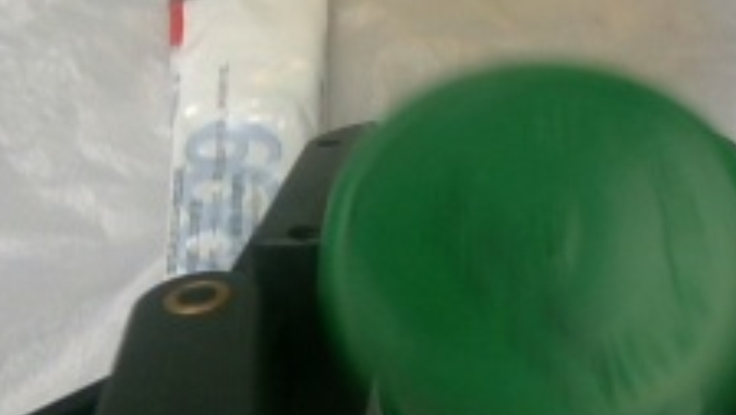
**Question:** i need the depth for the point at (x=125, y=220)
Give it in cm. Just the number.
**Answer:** 12.8

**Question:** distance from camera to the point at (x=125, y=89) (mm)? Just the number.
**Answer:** 144

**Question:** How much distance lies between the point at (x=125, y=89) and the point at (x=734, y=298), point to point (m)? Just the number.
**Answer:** 0.116

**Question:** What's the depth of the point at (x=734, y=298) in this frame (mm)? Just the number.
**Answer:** 71

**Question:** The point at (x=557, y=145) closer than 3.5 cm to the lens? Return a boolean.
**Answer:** False

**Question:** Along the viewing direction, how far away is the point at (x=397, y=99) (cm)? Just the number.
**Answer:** 13.5

